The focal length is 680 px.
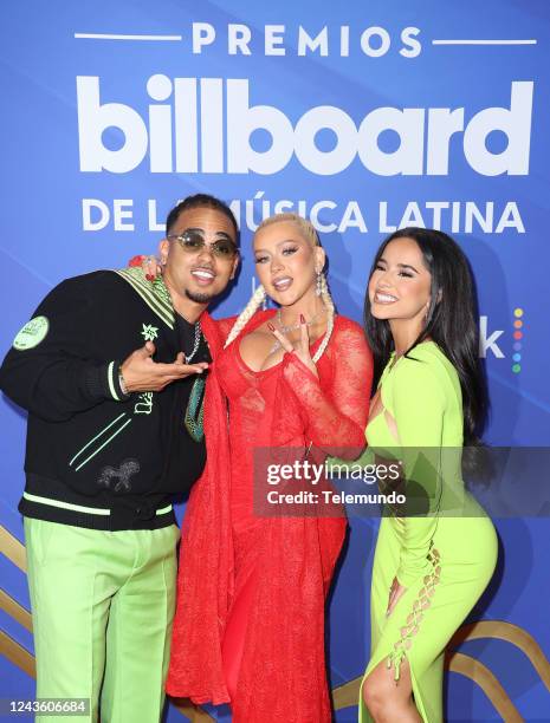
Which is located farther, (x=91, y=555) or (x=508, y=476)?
(x=508, y=476)

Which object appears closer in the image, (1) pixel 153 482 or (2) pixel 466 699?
(1) pixel 153 482

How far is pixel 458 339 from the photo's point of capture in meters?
1.92

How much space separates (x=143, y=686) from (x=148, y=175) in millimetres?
1745

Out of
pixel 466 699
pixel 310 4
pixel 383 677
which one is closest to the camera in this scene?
pixel 383 677

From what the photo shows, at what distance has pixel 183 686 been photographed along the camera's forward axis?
2221mm

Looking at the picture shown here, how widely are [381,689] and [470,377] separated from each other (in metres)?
0.91

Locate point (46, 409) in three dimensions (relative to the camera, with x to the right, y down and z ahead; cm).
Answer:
(-64, 13, 191)

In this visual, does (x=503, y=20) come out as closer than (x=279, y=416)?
No

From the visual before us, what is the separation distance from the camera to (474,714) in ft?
9.13

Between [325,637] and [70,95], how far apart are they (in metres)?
2.26

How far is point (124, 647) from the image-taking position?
2156 mm

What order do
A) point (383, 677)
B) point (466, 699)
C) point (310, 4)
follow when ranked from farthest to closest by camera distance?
point (466, 699) > point (310, 4) > point (383, 677)

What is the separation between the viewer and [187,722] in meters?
2.78

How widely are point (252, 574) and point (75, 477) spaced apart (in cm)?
63

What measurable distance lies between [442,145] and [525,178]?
330 mm

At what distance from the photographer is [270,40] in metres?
2.36

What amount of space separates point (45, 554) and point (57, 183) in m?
1.28

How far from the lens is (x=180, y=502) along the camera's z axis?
2660mm

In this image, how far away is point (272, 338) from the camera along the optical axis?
87.2 inches

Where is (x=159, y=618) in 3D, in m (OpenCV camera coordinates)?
(-0.38, 0.84, 2.21)

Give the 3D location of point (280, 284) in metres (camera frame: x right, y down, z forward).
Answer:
(0.02, -0.24, 2.10)

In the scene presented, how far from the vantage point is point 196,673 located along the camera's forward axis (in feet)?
7.29
